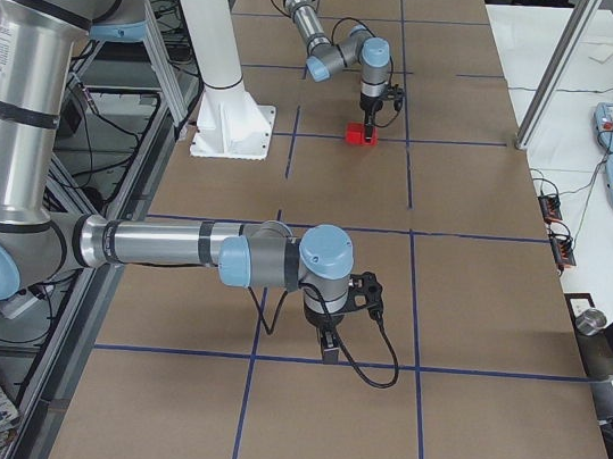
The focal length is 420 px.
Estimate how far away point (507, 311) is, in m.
1.093
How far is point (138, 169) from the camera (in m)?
2.410
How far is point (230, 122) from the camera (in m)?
1.368
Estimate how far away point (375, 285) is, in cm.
73.2
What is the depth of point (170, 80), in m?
1.309
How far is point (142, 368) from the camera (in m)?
1.009
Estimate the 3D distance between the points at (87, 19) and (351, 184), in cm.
88.6
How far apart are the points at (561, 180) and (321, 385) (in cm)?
113.5
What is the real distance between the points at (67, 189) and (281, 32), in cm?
115.4
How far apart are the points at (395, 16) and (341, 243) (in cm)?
174.6
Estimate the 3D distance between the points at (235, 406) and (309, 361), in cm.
19.5
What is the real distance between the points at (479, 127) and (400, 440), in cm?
109.7
